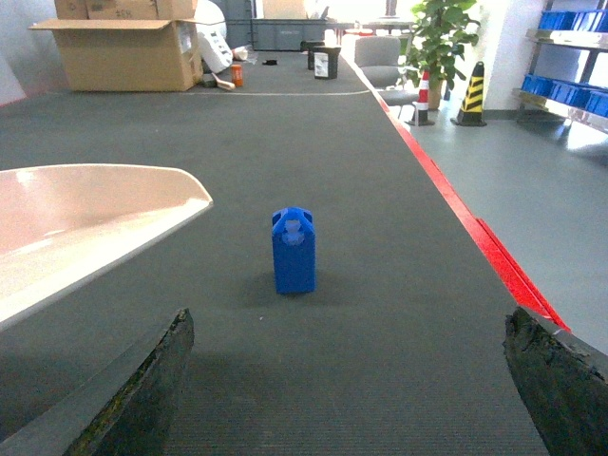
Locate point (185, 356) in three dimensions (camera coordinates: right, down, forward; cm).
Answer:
(-3.1, 3.0, 9.5)

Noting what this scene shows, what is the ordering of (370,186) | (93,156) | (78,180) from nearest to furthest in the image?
(78,180) < (370,186) < (93,156)

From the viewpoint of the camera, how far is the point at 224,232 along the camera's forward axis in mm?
558

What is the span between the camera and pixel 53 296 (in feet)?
0.57

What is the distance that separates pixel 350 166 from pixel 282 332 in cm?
49.5

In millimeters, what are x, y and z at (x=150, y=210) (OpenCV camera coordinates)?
(-140, -22, 332)

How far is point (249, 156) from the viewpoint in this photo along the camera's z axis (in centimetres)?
85.3

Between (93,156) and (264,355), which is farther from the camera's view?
(93,156)

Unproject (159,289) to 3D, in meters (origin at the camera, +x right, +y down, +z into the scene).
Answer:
(-0.178, 0.063, 0.444)

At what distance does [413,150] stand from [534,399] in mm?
845

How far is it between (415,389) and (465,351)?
71mm

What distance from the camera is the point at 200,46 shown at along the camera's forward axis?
1825mm

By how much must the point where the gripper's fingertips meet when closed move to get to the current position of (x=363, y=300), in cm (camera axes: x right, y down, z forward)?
(5.0, 5.0, 32.3)

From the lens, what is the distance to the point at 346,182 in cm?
72.5

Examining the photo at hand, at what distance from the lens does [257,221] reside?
58.7 centimetres

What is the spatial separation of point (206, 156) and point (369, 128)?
44.3 centimetres

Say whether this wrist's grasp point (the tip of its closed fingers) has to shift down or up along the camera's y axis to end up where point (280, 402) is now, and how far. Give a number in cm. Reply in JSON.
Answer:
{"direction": "down", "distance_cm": 11.7}

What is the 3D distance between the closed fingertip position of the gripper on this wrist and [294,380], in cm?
25.8

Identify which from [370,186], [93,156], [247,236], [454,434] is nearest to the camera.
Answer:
[454,434]

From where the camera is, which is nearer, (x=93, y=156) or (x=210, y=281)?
(x=210, y=281)

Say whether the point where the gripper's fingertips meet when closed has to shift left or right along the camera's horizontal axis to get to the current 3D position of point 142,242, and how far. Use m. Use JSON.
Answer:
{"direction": "left", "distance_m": 0.113}

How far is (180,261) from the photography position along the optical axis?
1.612ft

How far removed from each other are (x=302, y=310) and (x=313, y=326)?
2.6cm

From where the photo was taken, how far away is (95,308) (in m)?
0.41

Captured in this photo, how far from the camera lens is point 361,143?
3.020ft

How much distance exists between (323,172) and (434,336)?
0.46 meters
